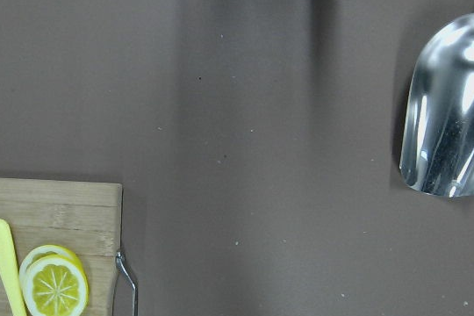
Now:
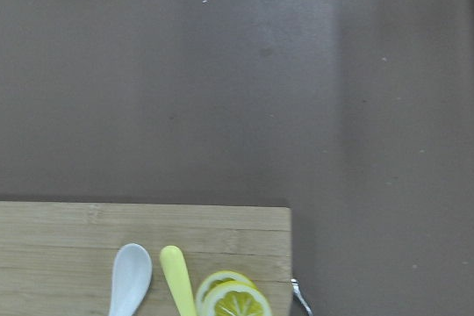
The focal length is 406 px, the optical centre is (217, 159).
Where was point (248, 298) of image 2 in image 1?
[65, 271]
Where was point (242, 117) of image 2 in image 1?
[81, 91]
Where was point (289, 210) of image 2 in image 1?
[116, 186]
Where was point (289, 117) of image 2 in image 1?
[126, 92]
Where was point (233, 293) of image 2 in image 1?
[51, 266]
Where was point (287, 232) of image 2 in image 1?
[112, 207]
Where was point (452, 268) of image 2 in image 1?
[272, 245]
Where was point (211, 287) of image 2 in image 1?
[34, 260]
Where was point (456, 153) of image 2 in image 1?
[284, 133]
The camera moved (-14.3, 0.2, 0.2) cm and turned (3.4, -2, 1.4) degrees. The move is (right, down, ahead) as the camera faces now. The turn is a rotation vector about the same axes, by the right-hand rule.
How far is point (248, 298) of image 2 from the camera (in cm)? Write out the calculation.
Same point in image 1: (65, 271)
Lens distortion: small
Without the rotation = (65, 271) rotated by (-3.4, 2, -1.4) degrees = (81, 299)
Parallax in x = 81 - 248 = -167 px
Pixels from centre = 81 - 217 = -136 px
Depth = (focal length * move right - pixels from centre * move ahead) / parallax = (406 * (-14.3) - (-136) * 0.2) / (-167) = (-5805.8 - (-27.2)) / (-167) = -5778.6 / (-167) = 34.6 cm
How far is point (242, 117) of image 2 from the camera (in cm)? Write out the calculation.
Same point in image 1: (81, 91)
Lens distortion: small
Without the rotation = (81, 91) rotated by (-3.4, 2, -1.4) degrees = (96, 119)
Parallax in x = 96 - 242 = -146 px
Pixels from centre = 96 - 217 = -121 px
Depth = (focal length * move right - pixels from centre * move ahead) / parallax = (406 * (-14.3) - (-121) * 0.2) / (-146) = (-5805.8 - (-24.2)) / (-146) = -5781.6 / (-146) = 39.6 cm
